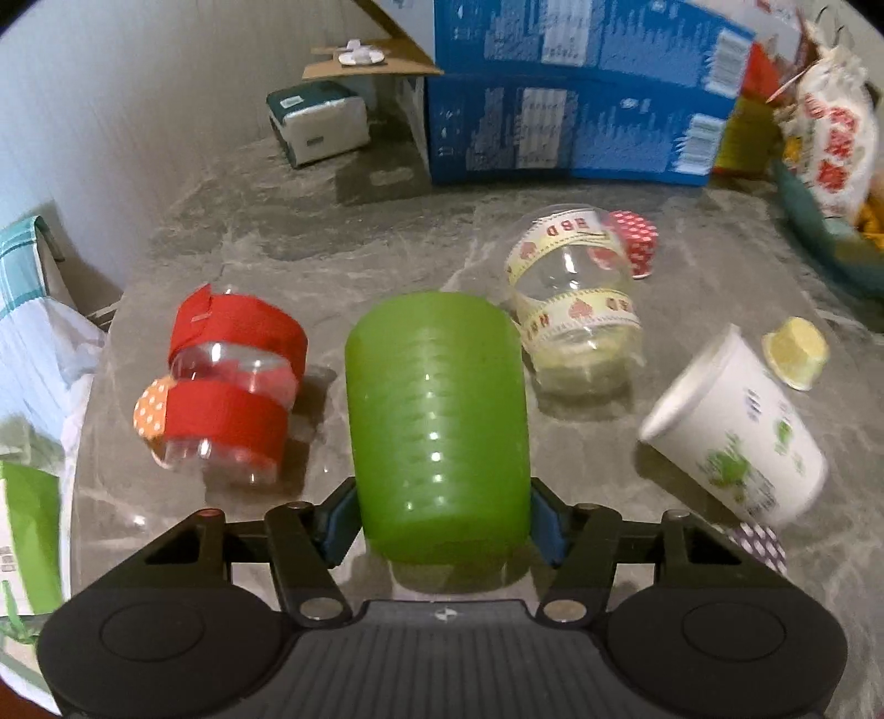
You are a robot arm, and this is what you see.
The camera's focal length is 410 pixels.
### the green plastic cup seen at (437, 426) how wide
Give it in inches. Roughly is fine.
2 in

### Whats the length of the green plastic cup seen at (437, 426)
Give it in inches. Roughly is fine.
4 in

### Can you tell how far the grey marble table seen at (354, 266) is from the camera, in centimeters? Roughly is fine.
26 cm

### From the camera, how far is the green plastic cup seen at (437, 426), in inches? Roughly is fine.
5 in

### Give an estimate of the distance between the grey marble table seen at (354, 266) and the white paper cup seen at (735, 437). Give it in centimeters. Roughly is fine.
24 cm

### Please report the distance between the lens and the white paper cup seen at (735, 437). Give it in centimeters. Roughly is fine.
13 cm

